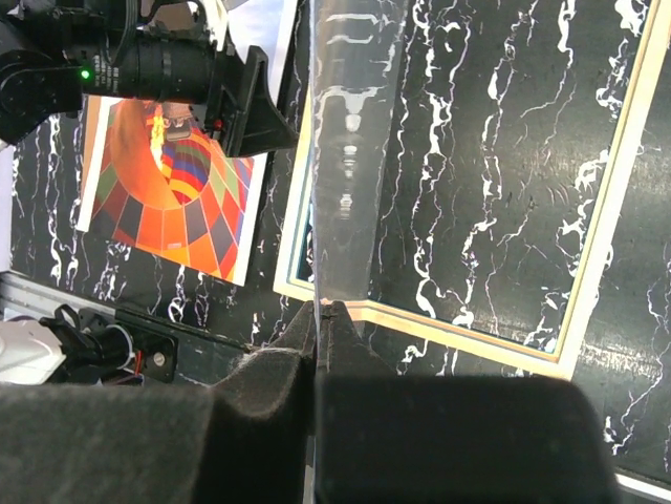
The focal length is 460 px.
### Report the point-to-point distance between the point at (146, 419) and the point at (489, 98). In centimeters, please. No need to be exact.
About 49cm.

### Is it the point at (155, 238) or the point at (569, 307) that's closer to the camera?
The point at (569, 307).

### How far does the point at (578, 64) lie from the point of view of this shot? In centimeters, please. No need to be exact.
About 42cm.

### Checking: how far is the point at (146, 419) from my camera right now? In centimeters, please. No need to be exact.
About 3cm.

### Please tell me the depth of the point at (498, 190) as seen from the camera. In centimeters, please. No need to be exact.
About 46cm.

### Straight-line distance, the point at (498, 190) to the point at (155, 238)? In centimeters, please. No need to be exact.
About 46cm.

